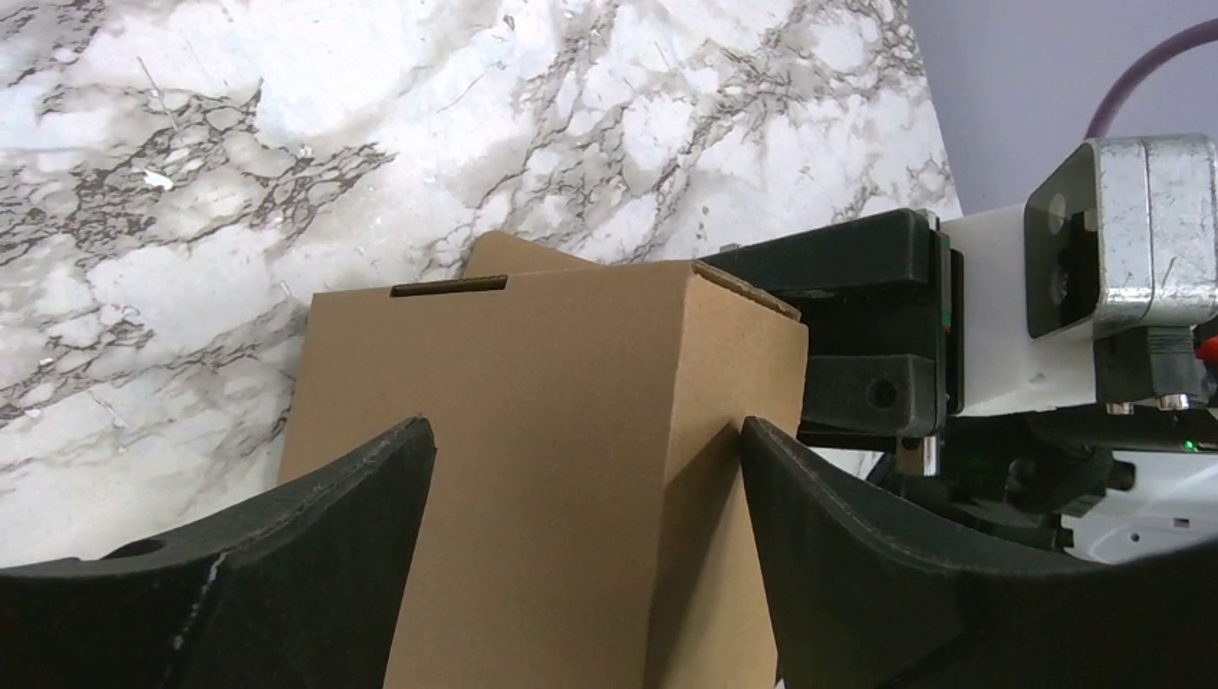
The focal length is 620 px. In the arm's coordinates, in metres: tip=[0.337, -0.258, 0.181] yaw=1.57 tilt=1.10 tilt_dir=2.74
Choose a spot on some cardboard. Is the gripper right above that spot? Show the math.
Cardboard: pixel (585, 376)
Where the gripper would land: (584, 430)
Gap right in the image ≈ -0.003 m
Gap up in the image ≈ 0.013 m
Image right, in the arm's axes = (cos(yaw), sin(yaw)) = (cos(1.57), sin(1.57)) = (0.001, 1.000)
Image up, in the arm's axes = (-sin(yaw), cos(yaw)) = (-1.000, 0.001)
Move = gap right * image right + gap up * image up = -0.003 * (0.001, 1.000) + 0.013 * (-1.000, 0.001) = (-0.013, -0.003) m
Goal = tip + move = (0.337, -0.258) + (-0.013, -0.003) = (0.324, -0.261) m
Distance to move = sqrt((-0.013)^2 + (-0.003)^2) = 0.013 m
Lined up (within 0.02 m)? 0.013 < 0.02, so yes
